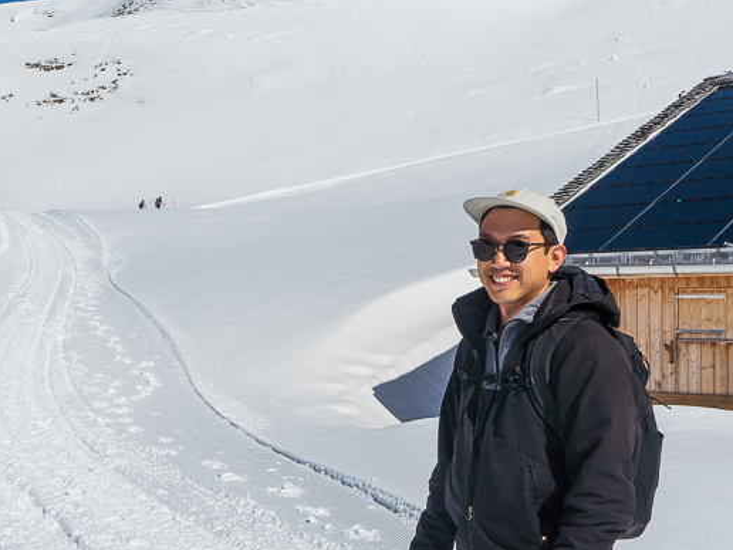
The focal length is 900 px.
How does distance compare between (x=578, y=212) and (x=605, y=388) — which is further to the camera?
(x=578, y=212)

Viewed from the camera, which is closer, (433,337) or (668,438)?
(668,438)

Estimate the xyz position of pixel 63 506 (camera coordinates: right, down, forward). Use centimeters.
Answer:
(-212, 162, 602)

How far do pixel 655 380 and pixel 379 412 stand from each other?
11.3 ft

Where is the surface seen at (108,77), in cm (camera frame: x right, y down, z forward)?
(-1480, -1130, 5109)

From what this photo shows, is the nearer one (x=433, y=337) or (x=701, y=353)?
(x=701, y=353)

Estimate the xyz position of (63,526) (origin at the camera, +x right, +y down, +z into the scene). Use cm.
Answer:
(-198, 164, 561)

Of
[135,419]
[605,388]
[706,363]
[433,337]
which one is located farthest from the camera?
[433,337]

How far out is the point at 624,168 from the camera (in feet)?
44.5

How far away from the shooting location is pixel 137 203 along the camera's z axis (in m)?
34.8

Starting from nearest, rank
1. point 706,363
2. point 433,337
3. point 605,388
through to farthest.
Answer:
point 605,388 → point 706,363 → point 433,337

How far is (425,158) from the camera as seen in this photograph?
3541 centimetres

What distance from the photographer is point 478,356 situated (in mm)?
2475

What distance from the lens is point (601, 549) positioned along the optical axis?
7.07ft

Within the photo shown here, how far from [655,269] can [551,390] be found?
9199 mm

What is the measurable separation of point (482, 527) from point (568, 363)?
516 mm

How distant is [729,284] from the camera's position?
442 inches

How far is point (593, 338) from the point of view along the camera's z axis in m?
2.21

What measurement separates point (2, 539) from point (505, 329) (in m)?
4.22

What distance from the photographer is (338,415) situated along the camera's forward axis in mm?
10373

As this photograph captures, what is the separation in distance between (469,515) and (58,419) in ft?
22.9

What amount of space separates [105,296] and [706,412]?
10472mm

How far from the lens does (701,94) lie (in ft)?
55.7
